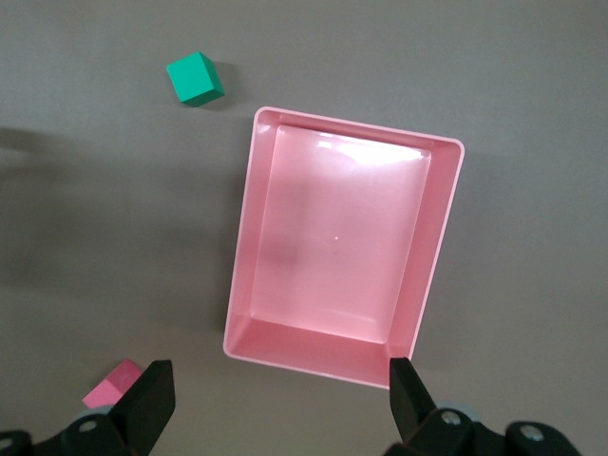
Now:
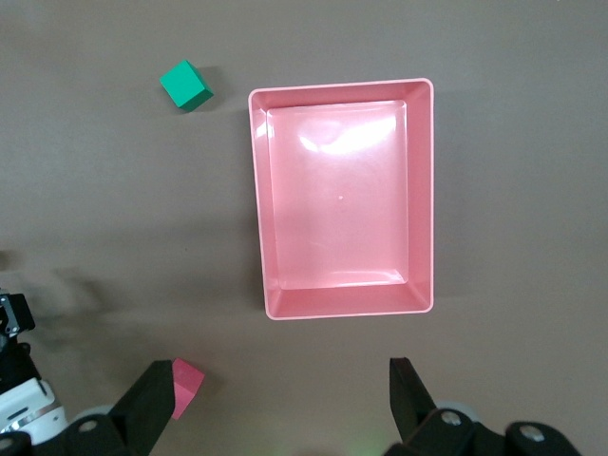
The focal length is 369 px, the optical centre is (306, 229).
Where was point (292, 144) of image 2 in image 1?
[296, 169]
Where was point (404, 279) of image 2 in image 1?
[383, 339]
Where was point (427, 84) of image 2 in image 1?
[458, 146]
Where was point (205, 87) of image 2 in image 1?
[215, 87]
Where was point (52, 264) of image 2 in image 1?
[16, 232]
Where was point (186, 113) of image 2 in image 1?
[190, 108]
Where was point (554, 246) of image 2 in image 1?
[553, 345]
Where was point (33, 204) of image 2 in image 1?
[9, 165]
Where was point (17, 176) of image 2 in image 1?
out of view
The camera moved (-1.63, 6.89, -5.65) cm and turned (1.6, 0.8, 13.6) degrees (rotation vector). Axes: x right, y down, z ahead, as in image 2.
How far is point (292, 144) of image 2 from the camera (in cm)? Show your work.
In image 1: (296, 169)
Lens distortion: small
Without the rotation = (296, 169) rotated by (-1.6, -0.8, -13.6) degrees = (278, 184)
Disparity in y = 184 - 144 = 40 px
Pixels from centre = 184 - 229 = -45 px
Depth = (focal length * move down - pixels from centre * move ahead) / disparity = (369 * 6.89 - (-45) * (-5.65)) / 40 = (2542.41 - 254.25) / 40 = 2288.16 / 40 = 57.2 cm
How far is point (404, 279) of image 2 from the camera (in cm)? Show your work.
In image 1: (383, 339)
Lens distortion: small
Without the rotation = (383, 339) rotated by (-1.6, -0.8, -13.6) degrees = (403, 329)
Disparity in y = 329 - 279 = 50 px
Pixels from centre = 329 - 229 = 100 px
Depth = (focal length * move down - pixels from centre * move ahead) / disparity = (369 * 6.89 - 100 * (-5.65)) / 50 = (2542.41 - (-565)) / 50 = 3107.41 / 50 = 62.1 cm
